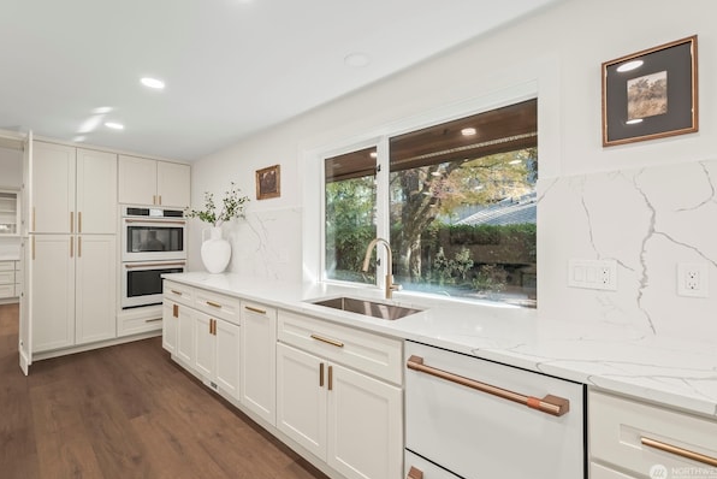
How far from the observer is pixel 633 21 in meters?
1.28

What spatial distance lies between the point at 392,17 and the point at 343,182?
133 centimetres

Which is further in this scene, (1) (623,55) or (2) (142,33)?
(2) (142,33)

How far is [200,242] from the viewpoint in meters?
4.10

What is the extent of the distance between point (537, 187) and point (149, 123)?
119 inches

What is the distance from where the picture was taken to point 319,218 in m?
2.85

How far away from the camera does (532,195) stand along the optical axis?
1.73 meters

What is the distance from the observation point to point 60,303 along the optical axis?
11.0 ft

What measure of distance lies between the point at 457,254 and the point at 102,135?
136 inches

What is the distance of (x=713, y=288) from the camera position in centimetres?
112

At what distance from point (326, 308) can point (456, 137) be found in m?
1.26

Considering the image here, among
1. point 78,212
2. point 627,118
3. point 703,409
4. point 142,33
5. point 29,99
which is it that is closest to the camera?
point 703,409

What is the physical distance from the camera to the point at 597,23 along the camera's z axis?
136 centimetres

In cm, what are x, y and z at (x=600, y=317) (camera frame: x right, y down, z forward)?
(95, 31, 134)

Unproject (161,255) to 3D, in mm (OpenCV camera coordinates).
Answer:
(-2367, 195, 4001)

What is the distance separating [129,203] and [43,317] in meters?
1.36

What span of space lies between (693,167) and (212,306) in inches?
107

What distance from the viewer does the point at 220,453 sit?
1.90 meters

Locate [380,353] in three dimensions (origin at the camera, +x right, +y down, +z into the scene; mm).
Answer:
(92, 474, 1406)

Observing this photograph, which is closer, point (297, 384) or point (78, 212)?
point (297, 384)

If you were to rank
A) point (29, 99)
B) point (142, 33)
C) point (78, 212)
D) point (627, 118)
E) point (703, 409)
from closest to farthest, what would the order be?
point (703, 409) → point (627, 118) → point (142, 33) → point (29, 99) → point (78, 212)

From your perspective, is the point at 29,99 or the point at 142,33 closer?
the point at 142,33

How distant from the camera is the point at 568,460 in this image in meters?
0.94
